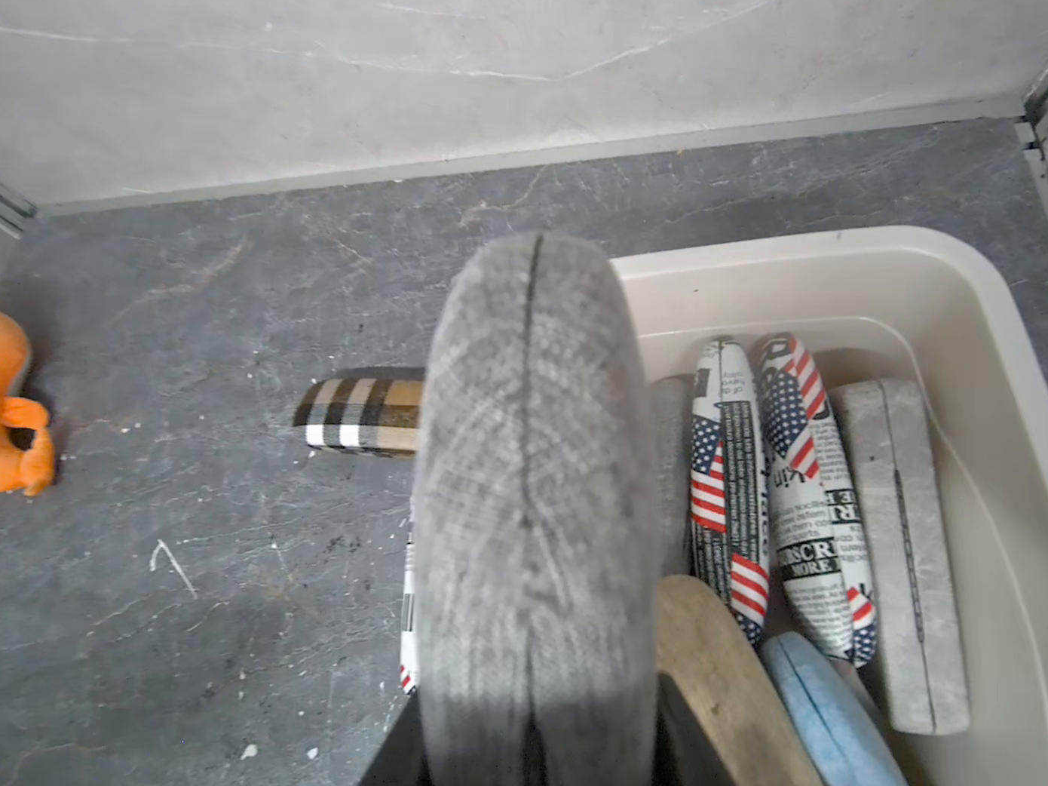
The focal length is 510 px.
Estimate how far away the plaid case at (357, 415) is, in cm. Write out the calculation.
True size ≈ 6.1 cm
Edge pixels: (357, 377), (357, 452)
Apparent size = 452 - 377 = 75 px
Distance from the camera = focal length × true size / apparent size = 510 × 6.1 / 75 = 41.5 cm
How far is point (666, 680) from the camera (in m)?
0.077
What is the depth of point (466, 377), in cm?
6.6
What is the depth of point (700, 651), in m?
0.208
